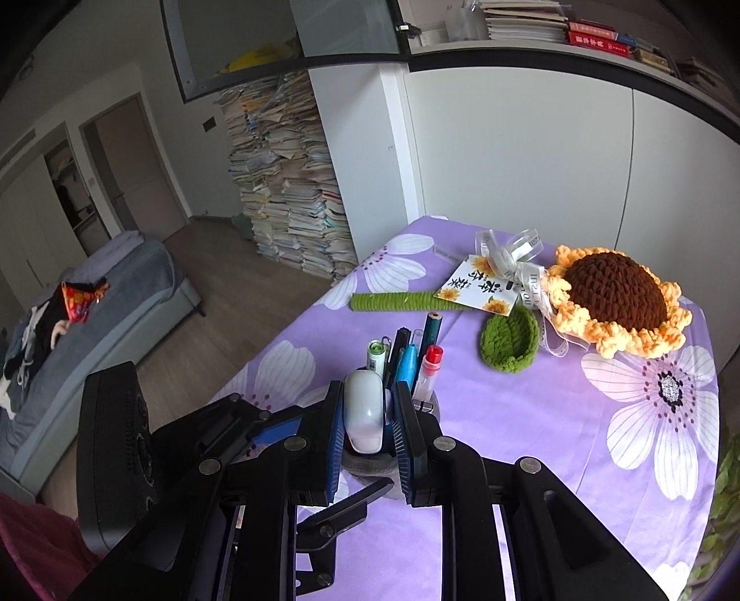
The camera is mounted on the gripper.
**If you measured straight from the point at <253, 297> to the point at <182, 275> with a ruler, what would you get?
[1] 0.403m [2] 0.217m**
1

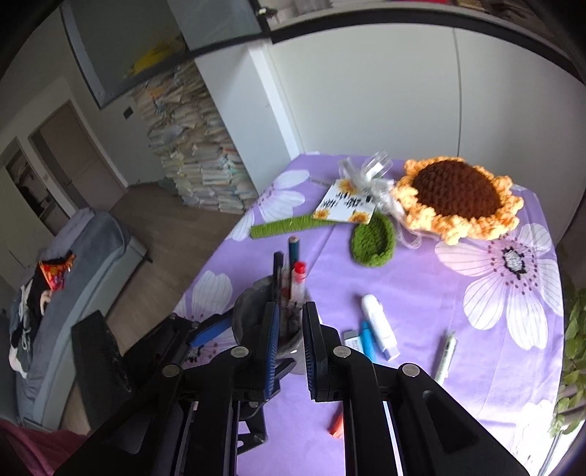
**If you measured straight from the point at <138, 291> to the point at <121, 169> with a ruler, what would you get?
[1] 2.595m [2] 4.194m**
1

